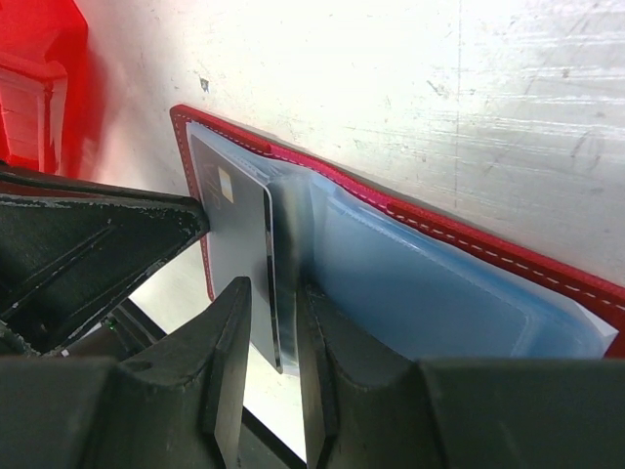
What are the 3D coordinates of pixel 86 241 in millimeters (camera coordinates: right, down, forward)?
(-85, 3, 152)

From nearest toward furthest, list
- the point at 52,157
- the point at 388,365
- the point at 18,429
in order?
the point at 18,429, the point at 388,365, the point at 52,157

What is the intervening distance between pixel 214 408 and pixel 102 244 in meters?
0.110

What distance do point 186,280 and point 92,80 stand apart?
0.125m

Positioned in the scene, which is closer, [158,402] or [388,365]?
[158,402]

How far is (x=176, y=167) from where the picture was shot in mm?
189

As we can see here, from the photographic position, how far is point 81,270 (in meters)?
0.153

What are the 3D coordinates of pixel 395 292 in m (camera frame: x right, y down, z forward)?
(0.022, 0.015, 0.114)

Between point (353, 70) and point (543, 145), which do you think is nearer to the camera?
point (543, 145)

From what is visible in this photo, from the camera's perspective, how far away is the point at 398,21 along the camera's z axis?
84 mm

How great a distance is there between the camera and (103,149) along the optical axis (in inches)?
9.86

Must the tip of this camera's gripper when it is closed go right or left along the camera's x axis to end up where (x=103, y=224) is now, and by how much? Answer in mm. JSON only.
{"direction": "left", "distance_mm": 64}

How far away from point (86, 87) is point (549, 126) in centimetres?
22.9

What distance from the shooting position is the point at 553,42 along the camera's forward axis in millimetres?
69

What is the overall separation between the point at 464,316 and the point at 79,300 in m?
0.136

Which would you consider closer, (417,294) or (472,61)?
(472,61)

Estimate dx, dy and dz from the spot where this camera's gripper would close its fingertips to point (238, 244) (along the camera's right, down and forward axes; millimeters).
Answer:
(-13, -14, 10)

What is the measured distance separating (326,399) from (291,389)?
16.1 cm

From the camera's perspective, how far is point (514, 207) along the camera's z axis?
0.283 feet

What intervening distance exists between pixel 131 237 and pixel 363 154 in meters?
0.100

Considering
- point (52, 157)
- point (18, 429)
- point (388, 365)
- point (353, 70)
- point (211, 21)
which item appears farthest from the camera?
point (52, 157)

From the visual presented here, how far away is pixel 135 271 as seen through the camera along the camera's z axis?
0.163 metres

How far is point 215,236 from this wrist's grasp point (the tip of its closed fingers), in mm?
40

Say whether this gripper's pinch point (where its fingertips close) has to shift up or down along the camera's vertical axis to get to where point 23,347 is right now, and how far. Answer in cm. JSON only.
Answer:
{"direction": "down", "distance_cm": 2.2}

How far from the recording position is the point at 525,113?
0.076 metres

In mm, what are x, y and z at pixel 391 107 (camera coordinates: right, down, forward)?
(17, -28, 95)

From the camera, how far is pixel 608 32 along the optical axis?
0.064 m
